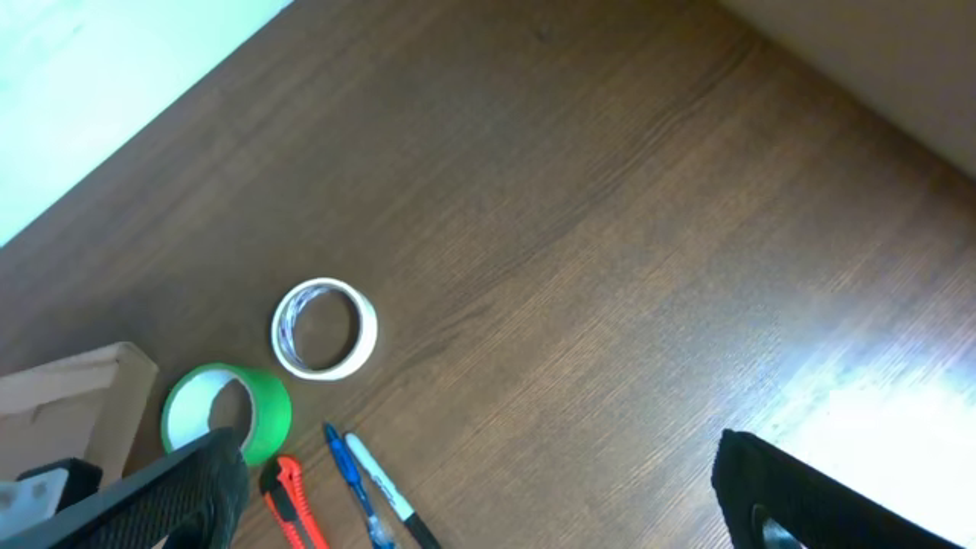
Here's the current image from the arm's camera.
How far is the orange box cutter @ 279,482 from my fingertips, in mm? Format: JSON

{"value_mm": 401}

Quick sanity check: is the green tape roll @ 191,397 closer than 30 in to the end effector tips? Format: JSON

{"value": true}

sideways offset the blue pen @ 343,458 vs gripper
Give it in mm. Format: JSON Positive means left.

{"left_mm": 122}

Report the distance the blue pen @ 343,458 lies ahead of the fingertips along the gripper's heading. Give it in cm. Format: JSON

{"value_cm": 24.6}

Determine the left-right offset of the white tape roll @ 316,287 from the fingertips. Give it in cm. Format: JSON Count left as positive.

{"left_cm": 15.7}

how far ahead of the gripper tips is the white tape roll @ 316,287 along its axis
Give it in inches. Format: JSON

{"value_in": 13.3}

